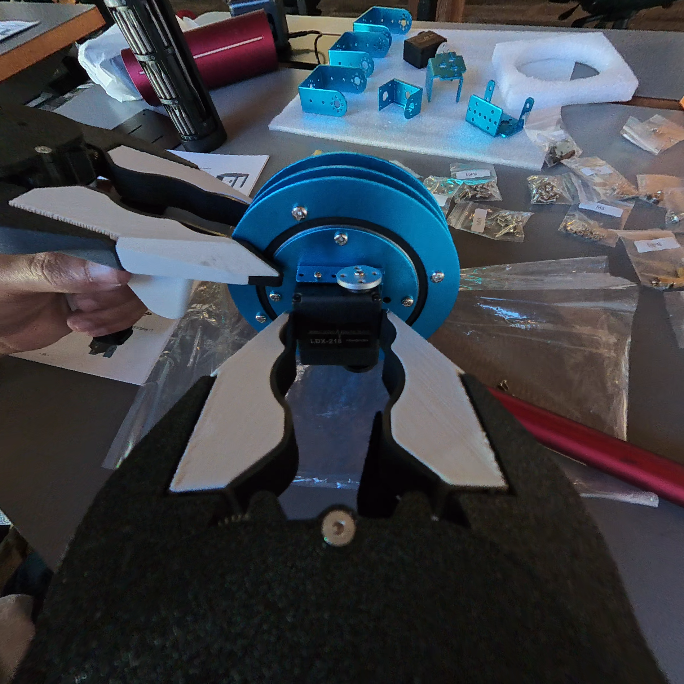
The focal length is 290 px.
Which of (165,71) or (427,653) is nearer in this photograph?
(427,653)

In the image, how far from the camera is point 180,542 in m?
0.05

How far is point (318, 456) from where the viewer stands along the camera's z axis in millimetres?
182

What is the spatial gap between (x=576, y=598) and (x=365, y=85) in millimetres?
476

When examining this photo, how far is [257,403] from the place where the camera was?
8.2 cm

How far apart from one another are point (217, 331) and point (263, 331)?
0.14 m

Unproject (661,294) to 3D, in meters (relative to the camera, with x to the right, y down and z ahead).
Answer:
(0.222, -0.034, 0.202)

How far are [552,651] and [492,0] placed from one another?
3585mm

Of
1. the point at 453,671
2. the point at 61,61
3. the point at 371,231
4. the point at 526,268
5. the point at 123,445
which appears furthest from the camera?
the point at 61,61

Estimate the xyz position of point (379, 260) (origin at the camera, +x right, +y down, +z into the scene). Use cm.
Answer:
(1.8, -3.8, 13.5)

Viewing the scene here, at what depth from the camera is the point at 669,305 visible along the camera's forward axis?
19.6 centimetres

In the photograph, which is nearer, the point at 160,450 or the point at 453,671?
the point at 453,671

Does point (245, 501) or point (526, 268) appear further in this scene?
point (526, 268)

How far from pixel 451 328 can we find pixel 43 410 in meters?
0.31

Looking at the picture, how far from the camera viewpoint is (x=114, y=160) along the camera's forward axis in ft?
0.47

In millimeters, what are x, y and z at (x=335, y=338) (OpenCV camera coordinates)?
(-3, -2, 136)

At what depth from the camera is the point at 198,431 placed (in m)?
0.07

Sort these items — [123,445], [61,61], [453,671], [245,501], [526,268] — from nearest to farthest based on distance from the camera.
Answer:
[453,671] → [245,501] → [123,445] → [526,268] → [61,61]

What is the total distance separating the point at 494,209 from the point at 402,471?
26.8 centimetres

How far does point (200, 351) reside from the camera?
0.750 feet

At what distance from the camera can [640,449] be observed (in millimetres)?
150

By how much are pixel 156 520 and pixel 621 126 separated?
1.511 feet

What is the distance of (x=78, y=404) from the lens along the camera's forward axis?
22.1 cm
